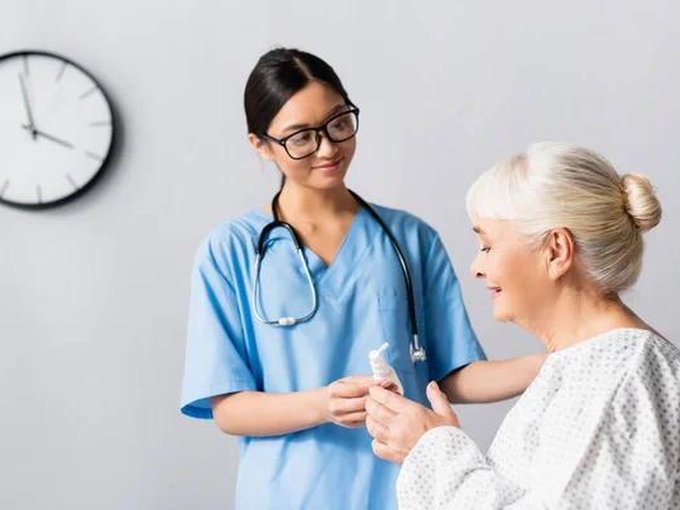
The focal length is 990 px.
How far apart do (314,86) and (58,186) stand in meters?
1.17

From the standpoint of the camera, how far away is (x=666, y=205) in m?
2.63

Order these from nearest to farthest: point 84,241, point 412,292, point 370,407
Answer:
point 370,407, point 412,292, point 84,241

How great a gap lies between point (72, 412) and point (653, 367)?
6.10 ft

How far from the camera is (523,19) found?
263cm

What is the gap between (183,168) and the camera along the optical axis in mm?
2633

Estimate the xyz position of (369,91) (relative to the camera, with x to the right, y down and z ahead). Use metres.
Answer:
(0.08, -0.44, 2.64)

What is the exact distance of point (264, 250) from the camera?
1714mm

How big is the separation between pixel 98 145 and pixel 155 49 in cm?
30

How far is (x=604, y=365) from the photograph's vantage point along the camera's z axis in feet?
3.74

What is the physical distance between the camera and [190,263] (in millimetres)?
2649

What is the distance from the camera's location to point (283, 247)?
1717mm

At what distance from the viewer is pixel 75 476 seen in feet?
8.62

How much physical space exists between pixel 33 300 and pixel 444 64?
1.26m

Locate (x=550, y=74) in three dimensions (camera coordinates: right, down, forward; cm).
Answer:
(56, -48, 263)

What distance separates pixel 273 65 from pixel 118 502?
4.79 ft

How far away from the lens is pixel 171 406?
2.65 meters

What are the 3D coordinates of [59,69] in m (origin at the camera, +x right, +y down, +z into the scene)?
(-0.74, -0.49, 2.60)

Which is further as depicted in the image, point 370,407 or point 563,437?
point 370,407

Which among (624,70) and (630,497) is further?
(624,70)

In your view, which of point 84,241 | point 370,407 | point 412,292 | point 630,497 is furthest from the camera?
point 84,241

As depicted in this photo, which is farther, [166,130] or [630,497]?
[166,130]

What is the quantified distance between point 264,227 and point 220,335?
0.21 m
